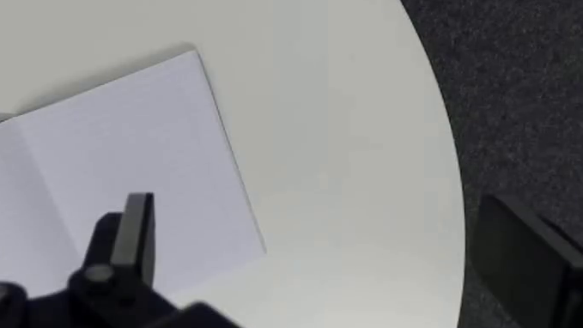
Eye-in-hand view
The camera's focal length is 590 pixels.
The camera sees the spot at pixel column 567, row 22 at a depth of 146cm.
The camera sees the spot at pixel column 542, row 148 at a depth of 156cm.
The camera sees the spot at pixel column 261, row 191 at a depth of 59cm.
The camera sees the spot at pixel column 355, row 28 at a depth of 56cm.
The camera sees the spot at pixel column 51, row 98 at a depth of 50cm.
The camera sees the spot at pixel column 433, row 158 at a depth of 63cm.
